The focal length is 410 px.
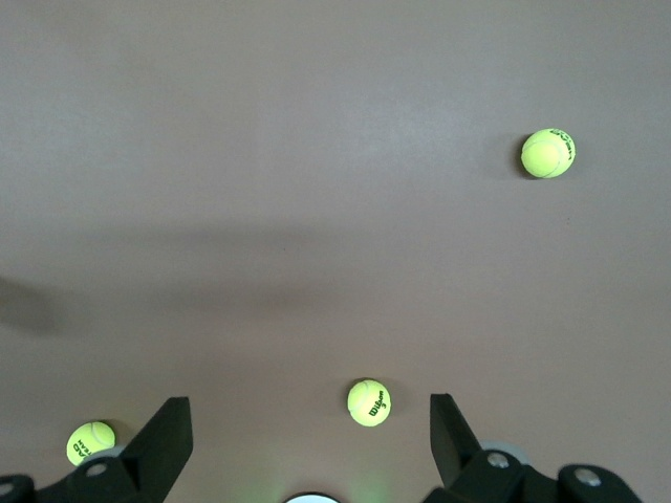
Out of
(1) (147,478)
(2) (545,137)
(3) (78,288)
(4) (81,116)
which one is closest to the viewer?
(1) (147,478)

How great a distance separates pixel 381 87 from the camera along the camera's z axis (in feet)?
1.895

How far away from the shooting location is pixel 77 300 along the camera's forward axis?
654mm

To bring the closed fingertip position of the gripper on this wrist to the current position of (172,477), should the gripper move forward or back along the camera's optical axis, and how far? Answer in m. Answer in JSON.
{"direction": "back", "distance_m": 0.033}

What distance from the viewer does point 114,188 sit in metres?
0.615

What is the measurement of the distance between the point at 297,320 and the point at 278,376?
0.106m

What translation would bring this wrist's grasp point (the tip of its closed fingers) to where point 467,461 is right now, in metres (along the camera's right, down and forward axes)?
(0.047, -0.001, -0.050)

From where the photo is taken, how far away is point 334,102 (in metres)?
0.583

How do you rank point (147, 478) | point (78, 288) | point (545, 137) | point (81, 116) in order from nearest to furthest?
point (147, 478) < point (545, 137) < point (81, 116) < point (78, 288)

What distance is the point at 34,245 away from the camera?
0.635 meters

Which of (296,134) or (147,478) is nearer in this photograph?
(147,478)

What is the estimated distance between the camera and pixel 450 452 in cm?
12.4

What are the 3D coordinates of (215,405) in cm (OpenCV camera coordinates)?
(-20.9, 25.9, 68.8)

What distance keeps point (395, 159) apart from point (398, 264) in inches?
6.27

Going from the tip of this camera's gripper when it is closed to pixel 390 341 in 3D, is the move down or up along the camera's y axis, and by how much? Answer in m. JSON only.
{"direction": "down", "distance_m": 0.083}

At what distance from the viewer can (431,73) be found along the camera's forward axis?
22.52 inches

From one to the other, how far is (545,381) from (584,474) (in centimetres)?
65.8

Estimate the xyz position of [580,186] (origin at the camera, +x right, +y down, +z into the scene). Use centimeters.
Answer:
(36.1, -10.0, 60.0)

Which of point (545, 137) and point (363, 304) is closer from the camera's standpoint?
point (545, 137)

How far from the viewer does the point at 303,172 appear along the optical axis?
1.984 feet

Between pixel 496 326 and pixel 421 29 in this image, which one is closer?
pixel 421 29

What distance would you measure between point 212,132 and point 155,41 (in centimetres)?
14.6

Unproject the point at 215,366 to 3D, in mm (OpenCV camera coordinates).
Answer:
(-204, 188, 673)

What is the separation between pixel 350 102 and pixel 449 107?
0.142m

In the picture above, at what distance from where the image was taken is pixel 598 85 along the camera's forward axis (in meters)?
0.570

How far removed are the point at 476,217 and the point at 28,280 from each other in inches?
28.17

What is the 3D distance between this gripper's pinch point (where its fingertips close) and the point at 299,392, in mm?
547
